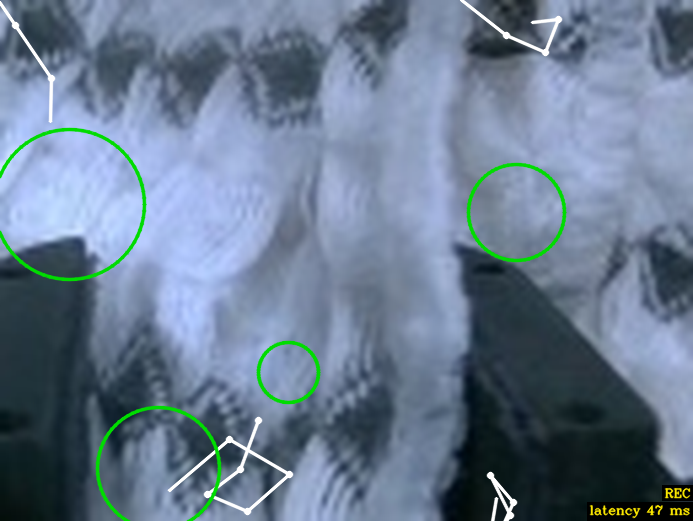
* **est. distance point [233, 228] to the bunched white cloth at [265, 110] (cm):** 1.7
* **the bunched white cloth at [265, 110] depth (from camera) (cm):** 12.2
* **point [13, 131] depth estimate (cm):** 11.7
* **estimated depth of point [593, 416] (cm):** 7.9
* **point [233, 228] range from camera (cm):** 11.1
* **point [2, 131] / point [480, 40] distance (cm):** 5.0
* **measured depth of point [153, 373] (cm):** 9.9
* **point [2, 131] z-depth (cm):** 11.7
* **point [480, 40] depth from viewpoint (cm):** 12.3
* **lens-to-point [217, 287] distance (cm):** 10.5
